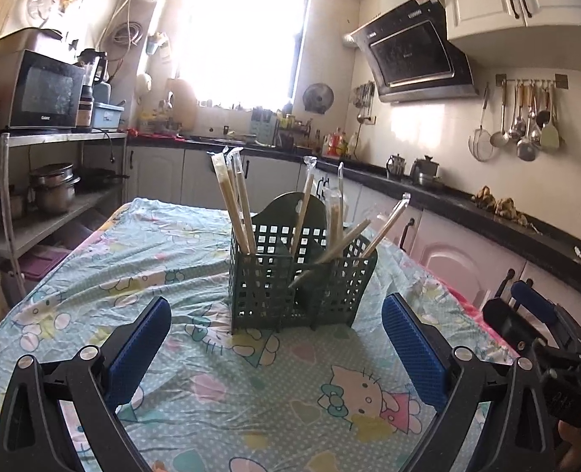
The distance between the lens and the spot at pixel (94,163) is 136.5 centimetres.
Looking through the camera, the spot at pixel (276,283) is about 28.8 centimetres away.
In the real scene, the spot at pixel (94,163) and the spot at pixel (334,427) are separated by 194.1 centimetres, point to point.
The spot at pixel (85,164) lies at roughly 134.1 centimetres from the camera.
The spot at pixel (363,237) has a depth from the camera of 34.2 centimetres.
